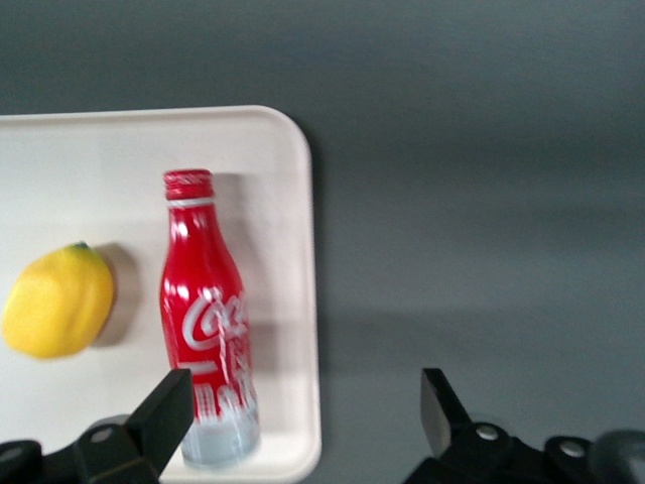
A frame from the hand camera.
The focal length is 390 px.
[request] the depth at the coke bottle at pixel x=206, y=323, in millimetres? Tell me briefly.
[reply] Somewhere near 217 mm.
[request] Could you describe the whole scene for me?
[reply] A white tray with a rounded corner sits on the left side of a dark grey surface, carrying a yellow lemon-like item and a red Coca-Cola bottle. Two black gripper fingers reach in from the bottom, one of them overlapping the view of the bottle. The right side of the surface is otherwise empty.
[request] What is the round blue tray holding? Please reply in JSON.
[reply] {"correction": "The tray is not round and blue; it is white with straight sides and a rounded corner.", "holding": ["a yellow lemon-like fruit", "a red Coca-Cola bottle"]}
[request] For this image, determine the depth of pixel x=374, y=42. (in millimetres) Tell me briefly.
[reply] 246 mm or so.
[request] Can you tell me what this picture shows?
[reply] It shows a yellow fruit-like object and a red Coca-Cola bottle on a pale tray, with black gripper fingers at the bottom edge.
